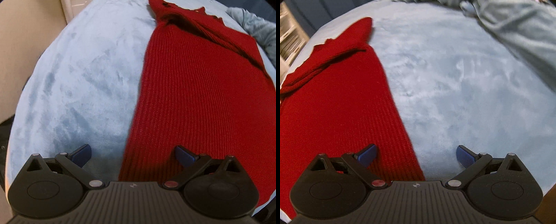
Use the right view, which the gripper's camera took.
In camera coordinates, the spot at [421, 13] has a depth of 382 mm.
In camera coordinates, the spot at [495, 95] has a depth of 177 mm.
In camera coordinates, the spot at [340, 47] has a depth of 289 mm.
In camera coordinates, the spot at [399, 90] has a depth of 212 mm.
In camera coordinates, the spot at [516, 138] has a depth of 141 mm.
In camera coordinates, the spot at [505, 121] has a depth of 156 mm.
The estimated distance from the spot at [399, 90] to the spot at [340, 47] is 257 mm.
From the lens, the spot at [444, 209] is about 40 mm away.
